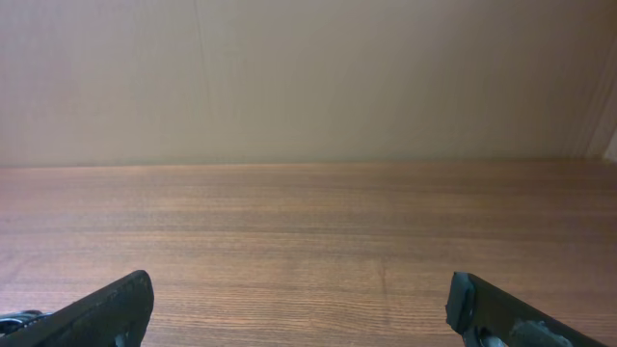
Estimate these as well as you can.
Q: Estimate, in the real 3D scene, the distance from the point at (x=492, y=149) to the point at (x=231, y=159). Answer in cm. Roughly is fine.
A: It comes to 52 centimeters.
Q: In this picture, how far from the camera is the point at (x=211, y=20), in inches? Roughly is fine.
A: 21 inches or so.
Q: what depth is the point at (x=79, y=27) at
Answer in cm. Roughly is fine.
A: It's roughly 55 centimeters from the lens.
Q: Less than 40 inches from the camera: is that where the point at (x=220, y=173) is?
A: yep
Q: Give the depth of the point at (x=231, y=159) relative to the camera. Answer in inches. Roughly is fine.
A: About 25 inches from the camera.
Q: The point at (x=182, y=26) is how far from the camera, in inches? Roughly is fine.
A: 21 inches or so.
